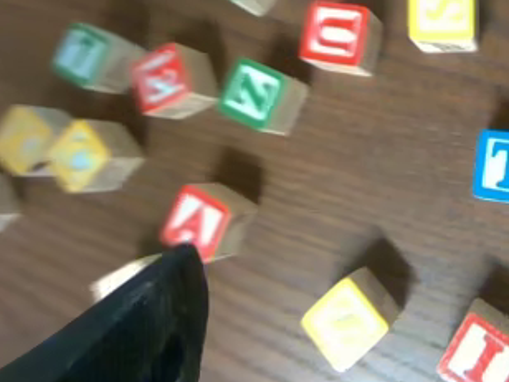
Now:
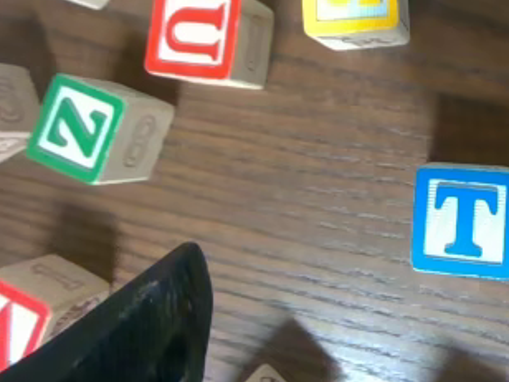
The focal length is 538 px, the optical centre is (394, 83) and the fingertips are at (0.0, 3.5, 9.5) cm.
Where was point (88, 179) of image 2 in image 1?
[258, 127]
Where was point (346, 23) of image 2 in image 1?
[438, 34]
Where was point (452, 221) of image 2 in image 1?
[502, 166]
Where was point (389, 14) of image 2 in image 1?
[467, 29]
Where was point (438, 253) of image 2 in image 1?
[491, 187]
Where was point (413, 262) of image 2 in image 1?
[474, 192]
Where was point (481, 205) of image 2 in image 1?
out of view
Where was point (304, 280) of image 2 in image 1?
[394, 210]
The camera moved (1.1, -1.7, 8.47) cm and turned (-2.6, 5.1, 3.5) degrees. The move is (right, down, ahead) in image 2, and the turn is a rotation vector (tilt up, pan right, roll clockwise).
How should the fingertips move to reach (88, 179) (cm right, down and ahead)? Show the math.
Same point in image 1: (258, 127)
Lens distortion: small
Without the rotation = (258, 127) rotated by (2.6, -5.1, -3.5) degrees = (209, 113)
Shift in x = 209 - 88 = 121 px
Pixels from centre = 209 - 394 = -185 px
Depth = (focal length · move right - pixels from centre · move ahead) / shift = (538 · 1.1 - (-185) · 8.47) / 121 = (591.8 - (-1566.95)) / 121 = 2158.75 / 121 = 17.8 cm
Right of the camera = (x - centre x) · depth / focal length = (88 - 394) · 17.8 / 538 = -10.1 cm
Down from the camera = (y - centre y) · depth / focal length = (179 - 83) · 17.8 / 538 = 3.2 cm
Offset = (right, down, depth) - fingertips = (-10.1, 3.2, 17.8) - (0.0, 3.5, 9.5) = (-10.1, -0.3, 8.3) cm
Would the fingertips close on that exact spot? no
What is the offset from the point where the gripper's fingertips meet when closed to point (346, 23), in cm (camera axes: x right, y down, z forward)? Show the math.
Same point in image 1: (438, 34)
Lens distortion: small
Without the rotation = (438, 34) rotated by (2.6, -5.1, -3.5) degrees = (386, 8)
Shift in x = 386 - 346 = 40 px
Pixels from centre = 386 - 394 = -8 px
Depth = (focal length · move right - pixels from centre · move ahead) / shift = (538 · 1.1 - (-8) · 8.47) / 40 = (591.8 - (-67.76)) / 40 = 659.56 / 40 = 16.5 cm
Right of the camera = (x - centre x) · depth / focal length = (346 - 394) · 16.5 / 538 = -1.5 cm
Down from the camera = (y - centre y) · depth / focal length = (23 - 83) · 16.5 / 538 = -1.8 cm
Offset = (right, down, depth) - fingertips = (-1.5, -1.8, 16.5) - (0.0, 3.5, 9.5) = (-1.5, -5.3, 7.0) cm
Would the fingertips close on that exact spot? no
